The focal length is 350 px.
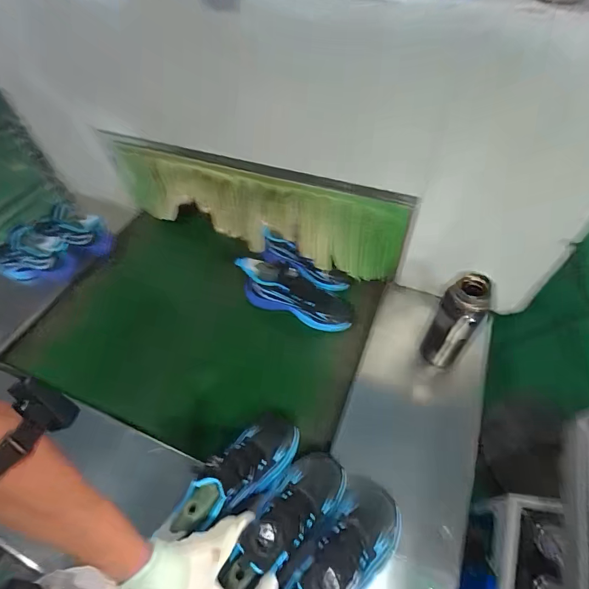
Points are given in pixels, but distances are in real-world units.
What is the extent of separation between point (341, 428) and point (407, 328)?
27.4cm

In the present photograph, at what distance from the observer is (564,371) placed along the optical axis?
1.015 metres

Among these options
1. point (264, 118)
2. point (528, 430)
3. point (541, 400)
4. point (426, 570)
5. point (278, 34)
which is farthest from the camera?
point (528, 430)

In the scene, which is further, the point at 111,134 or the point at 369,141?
the point at 111,134

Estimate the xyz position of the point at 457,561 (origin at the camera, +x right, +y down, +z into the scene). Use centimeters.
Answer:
(25.1, 41.1, 54.2)

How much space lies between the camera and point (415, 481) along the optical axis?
0.604 m

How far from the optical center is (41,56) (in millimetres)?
799

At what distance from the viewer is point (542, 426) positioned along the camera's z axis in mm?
1193

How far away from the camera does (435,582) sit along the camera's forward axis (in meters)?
0.536

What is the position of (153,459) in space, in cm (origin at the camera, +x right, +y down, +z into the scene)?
(-25.8, 30.3, 64.7)

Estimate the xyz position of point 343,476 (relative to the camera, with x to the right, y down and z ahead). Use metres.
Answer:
(0.081, 0.300, 0.579)

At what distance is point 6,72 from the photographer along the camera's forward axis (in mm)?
855

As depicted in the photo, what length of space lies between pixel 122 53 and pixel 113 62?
0.135ft

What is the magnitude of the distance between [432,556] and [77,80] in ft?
3.884

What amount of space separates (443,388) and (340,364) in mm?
302

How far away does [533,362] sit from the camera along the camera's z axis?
104.9cm

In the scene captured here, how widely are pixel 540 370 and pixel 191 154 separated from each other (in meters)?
1.142

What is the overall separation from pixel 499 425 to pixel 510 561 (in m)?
0.767

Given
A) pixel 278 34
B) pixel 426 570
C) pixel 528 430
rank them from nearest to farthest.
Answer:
pixel 426 570 < pixel 278 34 < pixel 528 430

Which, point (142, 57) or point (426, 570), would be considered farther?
point (142, 57)

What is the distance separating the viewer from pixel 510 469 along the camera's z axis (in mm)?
1356

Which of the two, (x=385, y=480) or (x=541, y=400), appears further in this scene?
(x=541, y=400)

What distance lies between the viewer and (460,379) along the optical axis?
2.420 ft
